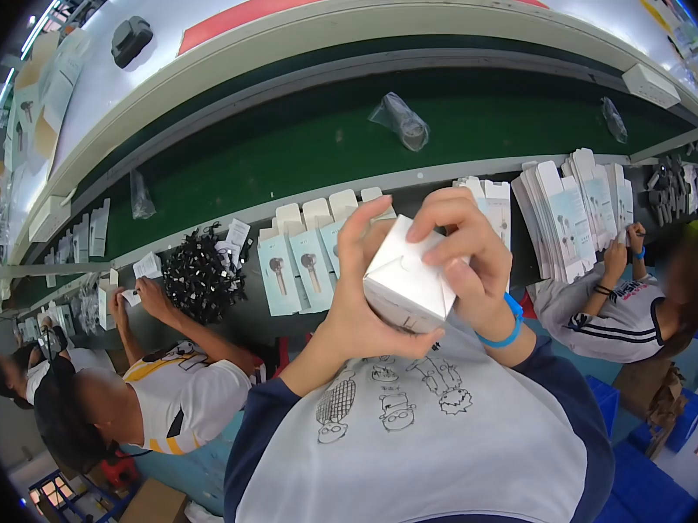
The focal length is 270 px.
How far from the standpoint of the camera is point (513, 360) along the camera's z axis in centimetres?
27.1

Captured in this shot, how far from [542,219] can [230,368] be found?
2.643 feet

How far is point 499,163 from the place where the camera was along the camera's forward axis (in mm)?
583

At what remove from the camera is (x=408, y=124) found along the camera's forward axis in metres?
0.546

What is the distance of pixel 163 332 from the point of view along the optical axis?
784mm

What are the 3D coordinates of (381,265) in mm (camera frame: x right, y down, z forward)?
(21, 3, 175)

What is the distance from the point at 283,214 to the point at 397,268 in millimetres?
451

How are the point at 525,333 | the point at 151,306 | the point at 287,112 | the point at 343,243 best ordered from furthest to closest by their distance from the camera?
the point at 287,112 → the point at 151,306 → the point at 525,333 → the point at 343,243

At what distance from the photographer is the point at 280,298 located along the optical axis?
1.785ft

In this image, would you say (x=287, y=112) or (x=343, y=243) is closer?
(x=343, y=243)

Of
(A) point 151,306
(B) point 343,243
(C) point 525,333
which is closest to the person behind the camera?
(B) point 343,243

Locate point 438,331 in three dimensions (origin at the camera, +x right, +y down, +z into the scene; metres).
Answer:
(0.068, 0.053, 0.192)

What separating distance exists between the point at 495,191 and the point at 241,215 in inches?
24.14

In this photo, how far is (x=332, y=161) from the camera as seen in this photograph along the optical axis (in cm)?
63.9

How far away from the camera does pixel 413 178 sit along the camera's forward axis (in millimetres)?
608

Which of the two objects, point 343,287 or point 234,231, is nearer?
point 343,287

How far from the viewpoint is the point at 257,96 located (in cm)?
62.7

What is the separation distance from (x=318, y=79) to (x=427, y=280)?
0.693m

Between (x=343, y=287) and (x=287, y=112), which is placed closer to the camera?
(x=343, y=287)

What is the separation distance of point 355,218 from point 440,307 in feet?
0.267

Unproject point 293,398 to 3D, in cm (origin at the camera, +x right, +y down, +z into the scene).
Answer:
(-7.3, 17.4, 30.6)

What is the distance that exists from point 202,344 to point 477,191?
716 mm

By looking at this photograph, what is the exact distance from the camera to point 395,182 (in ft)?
2.000
